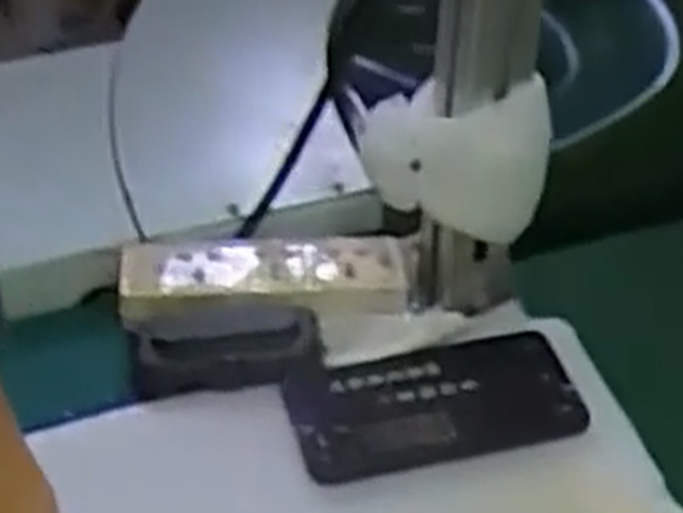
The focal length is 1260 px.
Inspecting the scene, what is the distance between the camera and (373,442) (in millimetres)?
667

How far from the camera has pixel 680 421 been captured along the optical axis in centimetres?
88.4

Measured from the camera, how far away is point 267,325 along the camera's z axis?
0.728 m

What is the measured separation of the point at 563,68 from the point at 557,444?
45.8cm

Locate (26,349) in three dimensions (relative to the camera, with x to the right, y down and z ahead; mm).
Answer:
(-188, 55, 747)

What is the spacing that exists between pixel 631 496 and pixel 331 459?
0.505 ft

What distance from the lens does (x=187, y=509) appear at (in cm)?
64.2

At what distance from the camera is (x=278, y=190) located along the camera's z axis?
81.5cm

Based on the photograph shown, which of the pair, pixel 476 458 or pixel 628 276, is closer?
pixel 476 458

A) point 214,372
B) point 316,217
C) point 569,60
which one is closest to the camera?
point 214,372

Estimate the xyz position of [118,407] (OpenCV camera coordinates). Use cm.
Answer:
(-12.5, 8.5, 70.2)

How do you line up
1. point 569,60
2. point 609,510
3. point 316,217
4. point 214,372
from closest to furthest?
1. point 609,510
2. point 214,372
3. point 316,217
4. point 569,60

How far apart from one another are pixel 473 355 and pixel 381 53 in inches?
16.73

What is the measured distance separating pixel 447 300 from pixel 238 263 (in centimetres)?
12.9

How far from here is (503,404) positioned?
2.265ft

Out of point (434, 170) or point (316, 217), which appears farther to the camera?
point (316, 217)

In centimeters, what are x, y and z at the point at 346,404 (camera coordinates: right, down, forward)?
(0.3, 8.1, 69.1)

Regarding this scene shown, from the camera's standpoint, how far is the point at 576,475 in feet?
2.160

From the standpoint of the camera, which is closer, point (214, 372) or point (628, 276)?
point (214, 372)

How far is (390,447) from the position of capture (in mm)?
666

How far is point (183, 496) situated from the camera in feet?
2.127

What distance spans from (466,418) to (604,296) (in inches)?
8.88

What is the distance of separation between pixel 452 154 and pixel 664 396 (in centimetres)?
30.6
